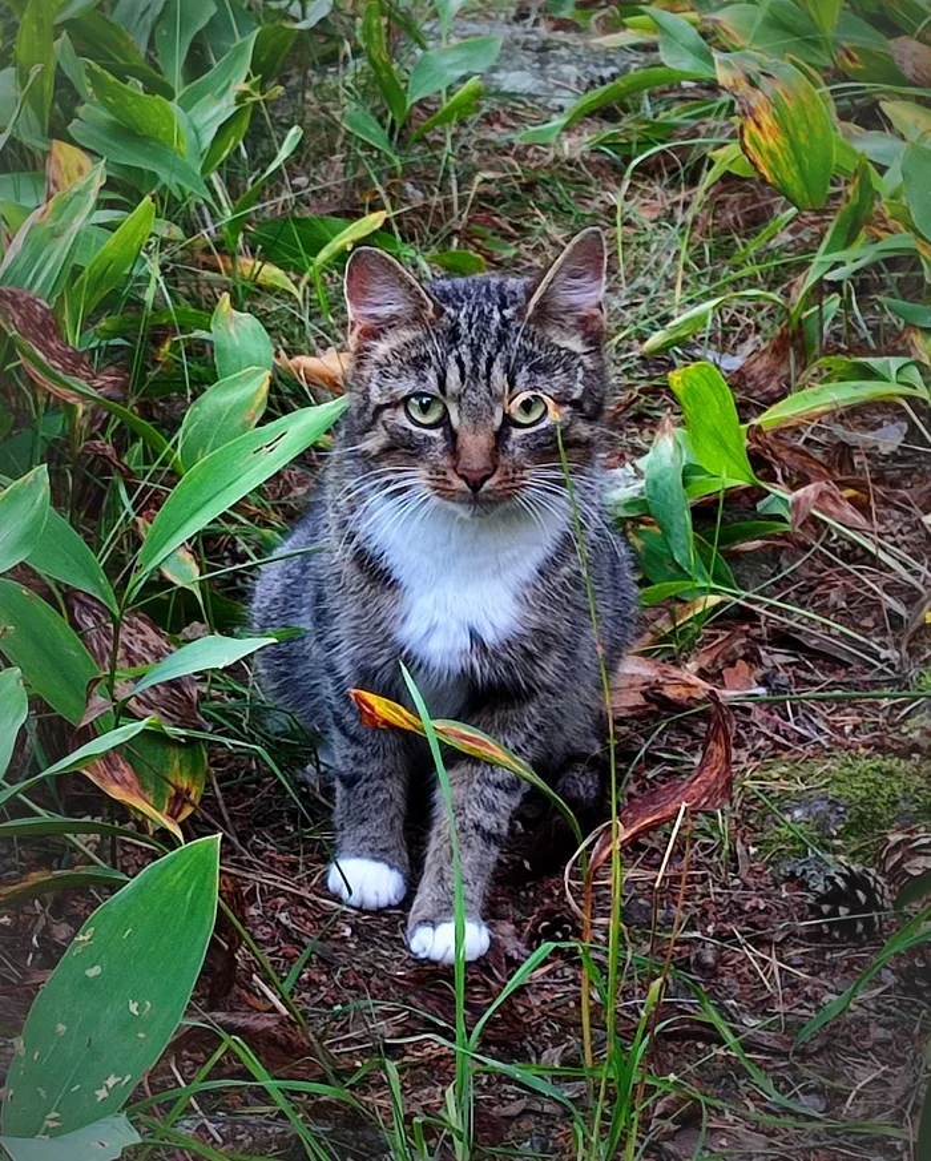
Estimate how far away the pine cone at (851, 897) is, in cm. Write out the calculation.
Edges: (850, 864), (850, 941)
Real size ≈ 14.9 cm
Size in the image = 941 - 864 = 77 px
Focal length ≈ 1460 px
Depth = focal length · real size / size in the image = 1460 · 14.9 / 77 = 282.5 cm
